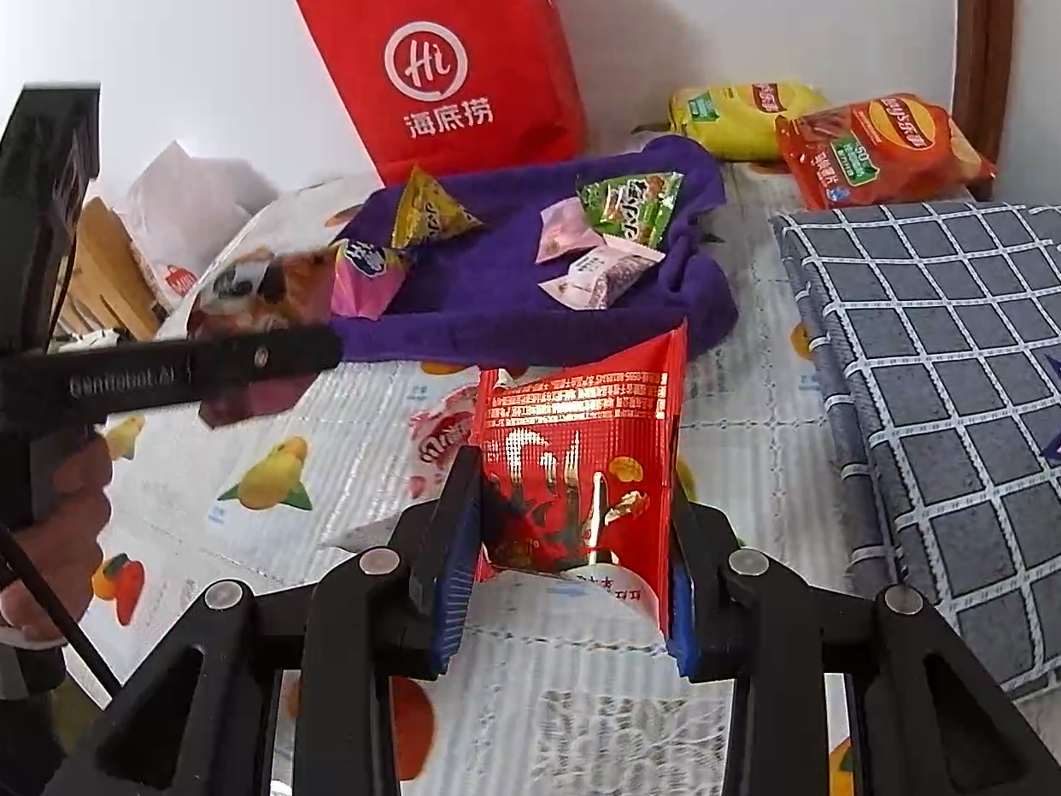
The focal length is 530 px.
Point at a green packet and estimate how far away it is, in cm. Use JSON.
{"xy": [631, 207], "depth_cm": 37.9}
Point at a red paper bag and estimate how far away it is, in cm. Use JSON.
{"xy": [442, 44], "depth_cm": 42.9}
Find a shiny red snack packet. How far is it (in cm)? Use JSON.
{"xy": [579, 446], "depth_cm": 9.9}
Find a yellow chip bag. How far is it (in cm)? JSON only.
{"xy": [731, 122], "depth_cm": 45.4}
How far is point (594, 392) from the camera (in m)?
0.10
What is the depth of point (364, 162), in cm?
67.5
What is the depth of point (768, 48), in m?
0.49
